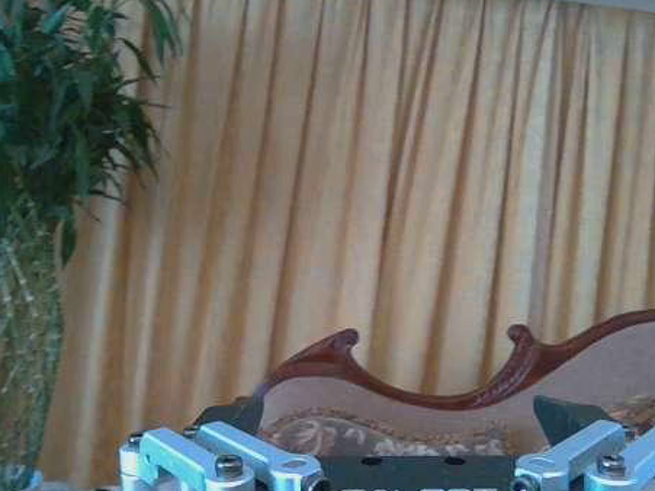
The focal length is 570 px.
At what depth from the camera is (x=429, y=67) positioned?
2.455m

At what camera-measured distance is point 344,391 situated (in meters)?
1.785

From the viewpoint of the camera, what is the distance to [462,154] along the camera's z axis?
2.419m

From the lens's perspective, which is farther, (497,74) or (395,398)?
(497,74)

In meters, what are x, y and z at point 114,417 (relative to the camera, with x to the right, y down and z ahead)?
(-0.878, 0.713, 2.396)

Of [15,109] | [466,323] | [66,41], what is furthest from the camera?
[466,323]

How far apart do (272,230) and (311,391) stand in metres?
0.854

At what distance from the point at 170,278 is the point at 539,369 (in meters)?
1.504

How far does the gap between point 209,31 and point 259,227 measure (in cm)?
85.6

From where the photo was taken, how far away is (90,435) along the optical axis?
238.0cm

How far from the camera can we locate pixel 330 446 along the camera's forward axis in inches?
59.89

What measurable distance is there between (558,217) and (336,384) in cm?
126.4

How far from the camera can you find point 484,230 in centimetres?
237.4

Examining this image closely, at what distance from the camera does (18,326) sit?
1.748 meters

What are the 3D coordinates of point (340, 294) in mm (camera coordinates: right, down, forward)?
(58, 206, 2412)

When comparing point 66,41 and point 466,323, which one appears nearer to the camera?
point 66,41

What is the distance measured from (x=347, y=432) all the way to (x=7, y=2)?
61.26 inches

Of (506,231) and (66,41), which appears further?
(506,231)

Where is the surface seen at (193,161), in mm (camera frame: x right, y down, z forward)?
(-554, -347, 2464)

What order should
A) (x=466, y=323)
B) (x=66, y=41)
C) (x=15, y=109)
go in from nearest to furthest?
1. (x=15, y=109)
2. (x=66, y=41)
3. (x=466, y=323)

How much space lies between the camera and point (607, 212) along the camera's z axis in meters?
2.388

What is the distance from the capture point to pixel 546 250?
2.369 meters

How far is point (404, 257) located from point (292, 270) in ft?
1.558
